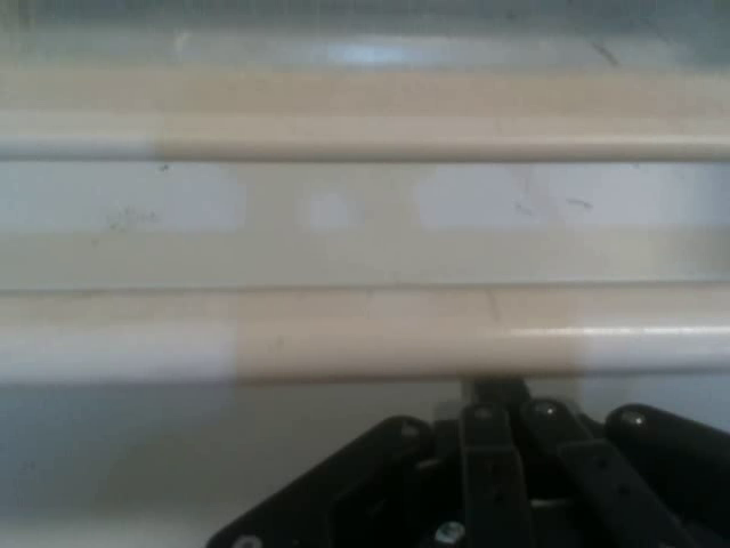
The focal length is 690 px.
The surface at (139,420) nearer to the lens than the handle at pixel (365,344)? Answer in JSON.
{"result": false}

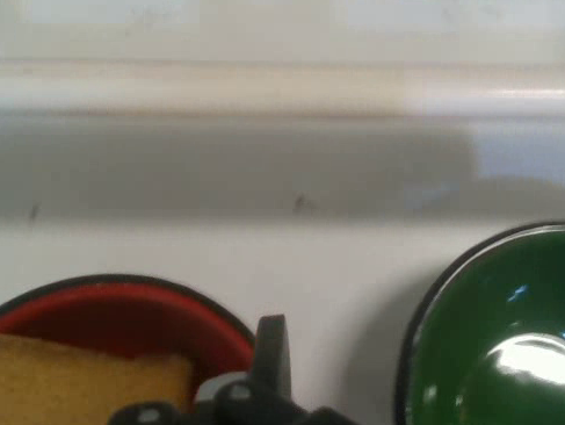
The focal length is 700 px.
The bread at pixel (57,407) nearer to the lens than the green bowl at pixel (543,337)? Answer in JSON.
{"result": true}

